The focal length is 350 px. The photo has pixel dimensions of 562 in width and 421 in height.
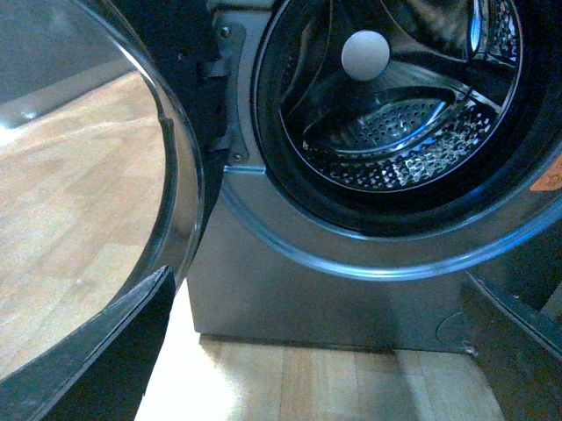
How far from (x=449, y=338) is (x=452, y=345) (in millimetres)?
21

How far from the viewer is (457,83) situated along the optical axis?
79.0cm

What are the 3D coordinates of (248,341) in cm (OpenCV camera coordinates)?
(-6.4, 24.6, 68.1)

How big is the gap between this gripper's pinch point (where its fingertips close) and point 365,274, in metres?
0.457

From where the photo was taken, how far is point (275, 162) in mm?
464

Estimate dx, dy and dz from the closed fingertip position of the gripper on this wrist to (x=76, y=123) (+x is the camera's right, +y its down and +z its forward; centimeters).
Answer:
(-18.8, -9.9, 20.0)

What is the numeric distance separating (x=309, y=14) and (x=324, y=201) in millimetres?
244

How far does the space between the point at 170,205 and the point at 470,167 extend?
41.9cm

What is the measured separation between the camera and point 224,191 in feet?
1.564

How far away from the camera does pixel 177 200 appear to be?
1.126 ft

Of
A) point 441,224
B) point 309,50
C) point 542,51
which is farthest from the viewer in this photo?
point 309,50

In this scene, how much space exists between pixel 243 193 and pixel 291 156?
0.269ft

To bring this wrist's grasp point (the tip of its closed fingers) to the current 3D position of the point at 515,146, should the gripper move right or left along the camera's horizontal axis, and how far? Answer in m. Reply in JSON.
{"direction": "right", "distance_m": 0.289}

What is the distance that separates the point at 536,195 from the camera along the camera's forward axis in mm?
457

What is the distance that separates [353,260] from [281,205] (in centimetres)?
14.6

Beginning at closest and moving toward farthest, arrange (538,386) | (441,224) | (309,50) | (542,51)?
(538,386), (542,51), (441,224), (309,50)

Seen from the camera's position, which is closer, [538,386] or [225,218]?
[538,386]

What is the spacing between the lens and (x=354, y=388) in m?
0.607

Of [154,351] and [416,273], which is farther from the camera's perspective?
[416,273]

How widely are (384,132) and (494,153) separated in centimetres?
37.4

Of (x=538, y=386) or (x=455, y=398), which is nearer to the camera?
(x=538, y=386)

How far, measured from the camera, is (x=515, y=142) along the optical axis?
0.443 m

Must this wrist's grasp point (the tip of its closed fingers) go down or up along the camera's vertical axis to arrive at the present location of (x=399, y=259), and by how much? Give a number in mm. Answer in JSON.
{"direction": "down", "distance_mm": 48}

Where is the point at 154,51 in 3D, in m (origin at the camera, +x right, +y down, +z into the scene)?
(-0.100, -0.131, 0.276)

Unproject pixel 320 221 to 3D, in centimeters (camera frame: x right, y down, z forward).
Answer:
(5.8, 0.8, 50.9)

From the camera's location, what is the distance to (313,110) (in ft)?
2.727

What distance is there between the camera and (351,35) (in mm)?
733
